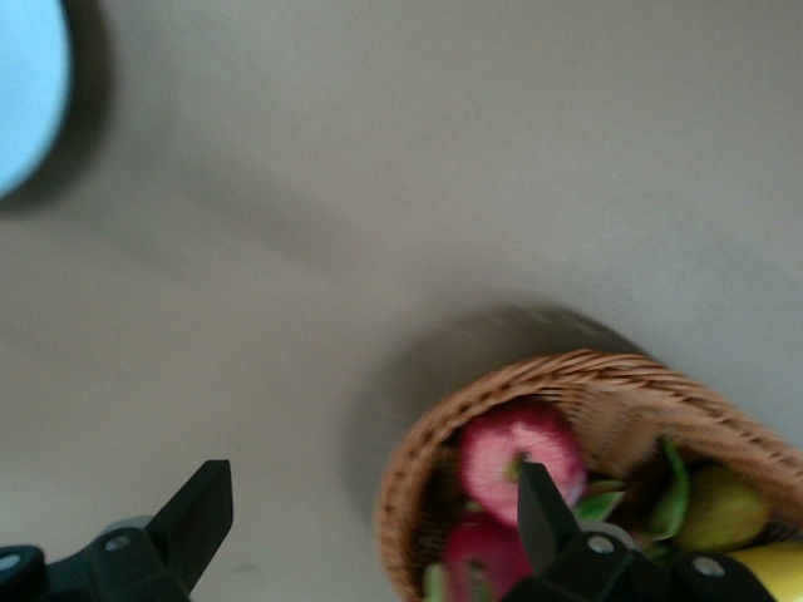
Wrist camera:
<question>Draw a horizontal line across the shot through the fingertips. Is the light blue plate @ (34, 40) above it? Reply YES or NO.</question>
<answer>YES</answer>
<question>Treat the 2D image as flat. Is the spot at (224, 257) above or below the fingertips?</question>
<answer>above</answer>
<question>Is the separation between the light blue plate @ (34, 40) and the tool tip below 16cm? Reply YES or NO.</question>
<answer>NO</answer>
